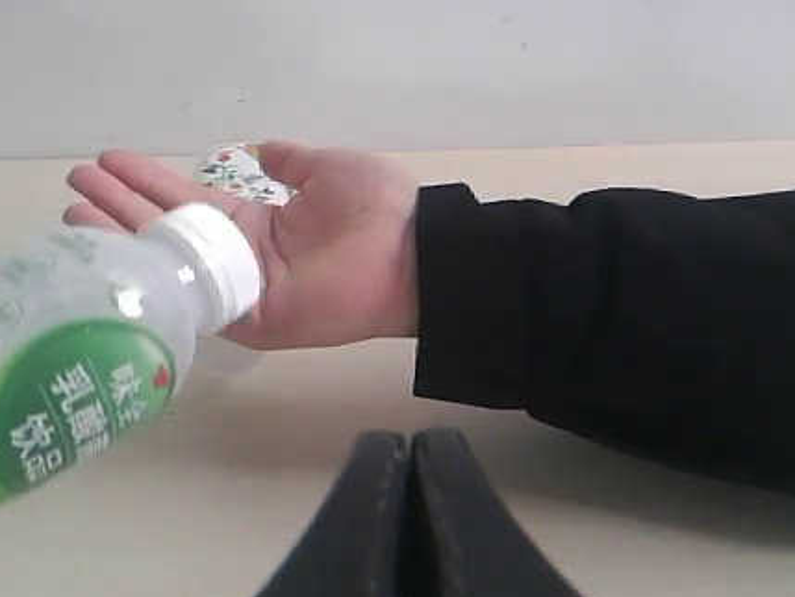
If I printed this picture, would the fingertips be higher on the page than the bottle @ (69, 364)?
No
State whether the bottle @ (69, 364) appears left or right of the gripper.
Left
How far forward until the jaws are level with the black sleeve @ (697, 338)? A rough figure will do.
7 inches
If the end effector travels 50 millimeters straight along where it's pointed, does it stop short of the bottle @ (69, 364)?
Yes
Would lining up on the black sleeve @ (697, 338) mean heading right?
Yes
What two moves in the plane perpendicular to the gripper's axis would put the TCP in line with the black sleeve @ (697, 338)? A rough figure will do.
4 inches right, 3 inches down
